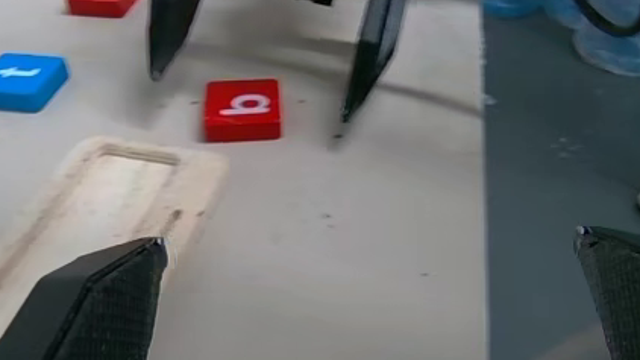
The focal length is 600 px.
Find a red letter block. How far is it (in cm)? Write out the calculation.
Location: (244, 113)
Endpoints: (205, 110), (279, 110)
Apparent span = 279 − 205 = 74 px
Real span ≈ 2.9 cm
Distance from the camera = focal length × real span / apparent span = 600 × 2.9 / 74 = 23.5 cm
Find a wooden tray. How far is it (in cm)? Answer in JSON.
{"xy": [116, 190], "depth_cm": 20.8}
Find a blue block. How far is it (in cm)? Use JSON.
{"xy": [18, 82], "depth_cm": 24.4}
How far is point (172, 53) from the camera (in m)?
0.232
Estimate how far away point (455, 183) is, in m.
0.218
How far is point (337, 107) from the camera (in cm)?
25.0
